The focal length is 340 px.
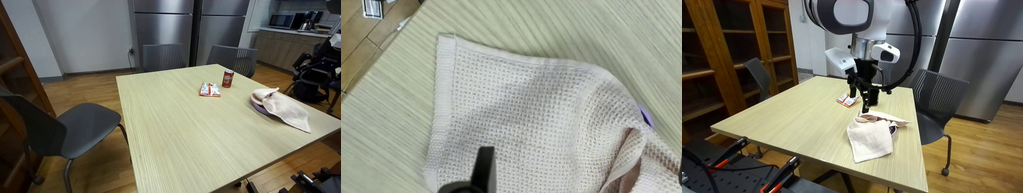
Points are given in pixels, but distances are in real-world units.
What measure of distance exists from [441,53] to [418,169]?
0.388 feet

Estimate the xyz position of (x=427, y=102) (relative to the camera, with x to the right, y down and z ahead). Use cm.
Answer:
(-7.9, 0.6, 32.7)

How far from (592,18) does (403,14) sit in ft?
2.551

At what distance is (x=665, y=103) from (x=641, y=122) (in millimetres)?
86

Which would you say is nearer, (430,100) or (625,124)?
(625,124)

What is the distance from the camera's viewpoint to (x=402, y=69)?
0.316 metres

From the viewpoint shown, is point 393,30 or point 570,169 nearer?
point 570,169

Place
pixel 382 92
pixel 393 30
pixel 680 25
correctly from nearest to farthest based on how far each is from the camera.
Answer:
1. pixel 382 92
2. pixel 680 25
3. pixel 393 30

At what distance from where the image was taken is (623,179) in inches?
12.37

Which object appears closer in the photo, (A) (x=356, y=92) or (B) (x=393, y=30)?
(A) (x=356, y=92)

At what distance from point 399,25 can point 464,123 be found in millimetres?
746

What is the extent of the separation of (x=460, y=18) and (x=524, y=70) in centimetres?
7.5

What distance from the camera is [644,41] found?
1.119ft

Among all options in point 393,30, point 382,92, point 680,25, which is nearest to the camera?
point 382,92

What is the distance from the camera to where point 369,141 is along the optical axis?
329mm

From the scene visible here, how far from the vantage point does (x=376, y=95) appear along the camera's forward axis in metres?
0.319

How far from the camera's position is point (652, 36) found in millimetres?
341

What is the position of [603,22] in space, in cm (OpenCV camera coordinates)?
(8.8, -6.9, 33.0)

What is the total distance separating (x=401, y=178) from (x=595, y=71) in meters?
0.216

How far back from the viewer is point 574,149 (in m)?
0.321

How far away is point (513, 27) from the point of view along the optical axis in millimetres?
319

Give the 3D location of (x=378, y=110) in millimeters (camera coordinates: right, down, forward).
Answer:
(-123, 13, 322)

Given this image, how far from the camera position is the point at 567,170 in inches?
12.94
